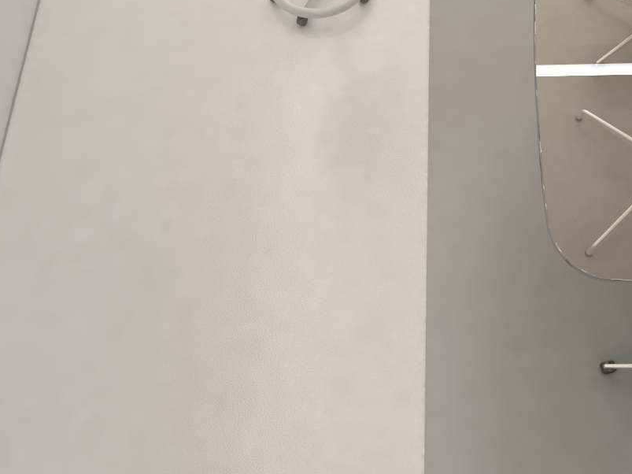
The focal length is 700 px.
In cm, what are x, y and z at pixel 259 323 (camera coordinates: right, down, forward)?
(-24, 37, 300)

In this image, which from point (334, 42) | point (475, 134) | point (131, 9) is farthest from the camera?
point (131, 9)

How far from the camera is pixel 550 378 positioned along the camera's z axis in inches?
108

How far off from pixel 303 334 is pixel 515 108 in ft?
4.65

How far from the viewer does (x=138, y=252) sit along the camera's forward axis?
3.21 m

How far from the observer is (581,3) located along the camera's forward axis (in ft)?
8.18

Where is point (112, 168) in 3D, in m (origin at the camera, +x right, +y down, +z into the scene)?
(-0.97, -0.33, 3.39)

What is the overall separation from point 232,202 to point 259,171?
19 cm

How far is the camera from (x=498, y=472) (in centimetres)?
264

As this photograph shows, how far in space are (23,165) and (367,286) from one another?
1.81 meters

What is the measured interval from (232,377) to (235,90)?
1.40 m

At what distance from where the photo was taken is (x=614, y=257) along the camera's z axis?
7.04 ft

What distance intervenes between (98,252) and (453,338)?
5.40 feet

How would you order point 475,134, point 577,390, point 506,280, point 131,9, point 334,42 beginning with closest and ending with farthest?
1. point 577,390
2. point 506,280
3. point 475,134
4. point 334,42
5. point 131,9

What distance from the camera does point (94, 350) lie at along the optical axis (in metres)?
3.07

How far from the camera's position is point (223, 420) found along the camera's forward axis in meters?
2.88

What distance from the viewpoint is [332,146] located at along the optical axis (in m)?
3.26

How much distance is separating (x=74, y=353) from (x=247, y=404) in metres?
0.81

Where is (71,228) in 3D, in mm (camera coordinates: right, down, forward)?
(-1140, -38, 3309)

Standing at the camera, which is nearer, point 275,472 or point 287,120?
point 275,472

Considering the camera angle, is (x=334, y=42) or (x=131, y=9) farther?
(x=131, y=9)

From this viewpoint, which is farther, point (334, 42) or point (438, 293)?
point (334, 42)

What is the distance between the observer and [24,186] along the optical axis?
3.43 metres
